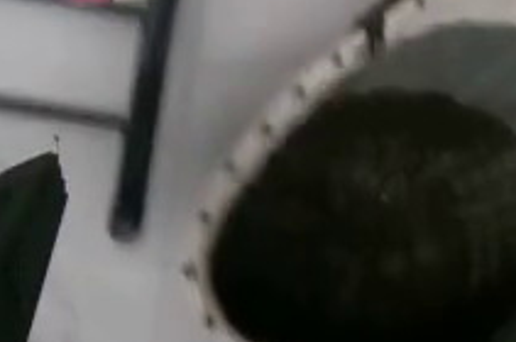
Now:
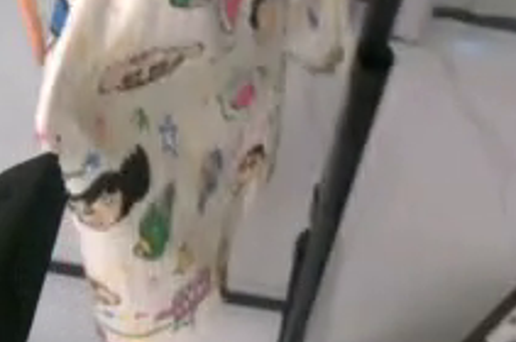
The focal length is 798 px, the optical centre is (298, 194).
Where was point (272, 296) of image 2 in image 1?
[128, 1]
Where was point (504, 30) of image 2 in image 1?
out of view
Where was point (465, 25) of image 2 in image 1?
out of view
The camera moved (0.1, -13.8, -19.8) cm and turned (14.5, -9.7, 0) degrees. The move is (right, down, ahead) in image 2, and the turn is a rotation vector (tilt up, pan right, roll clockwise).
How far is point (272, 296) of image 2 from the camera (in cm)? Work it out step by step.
In image 1: (128, 1)
Lens distortion: small
With the camera's turn undone = (128, 1) rotated by (-14.5, 9.7, 0) degrees = (269, 209)
Parallax in y = 209 - 296 = -87 px
Pixels from centre = 209 - 194 = 15 px
Depth = (focal length × move down - pixels from centre × move ahead) / parallax = (798 × (-13.8) - 15 × (-19.8)) / (-87) = (-11012.4 - (-297)) / (-87) = -10715.4 / (-87) = 123.2 cm
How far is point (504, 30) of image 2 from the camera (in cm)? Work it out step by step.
In image 1: out of view, so can't triangulate
Depth ≈ 146.4 cm
